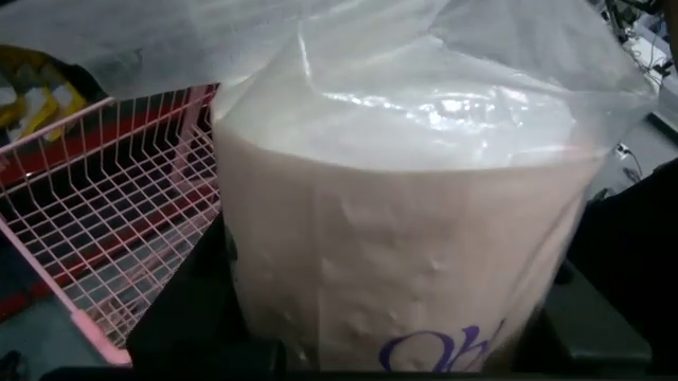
10 inches — is point [54, 75] closer than that to the camera?
A: Yes B: No
Answer: B
15 inches — is point [33, 282] closer than that to the camera?
A: No B: Yes
Answer: A
13 inches — is point [65, 74] closer than that to the camera?
A: No B: Yes
Answer: A
40 inches — is point [36, 108] closer than that to the camera?
A: No B: Yes
Answer: B
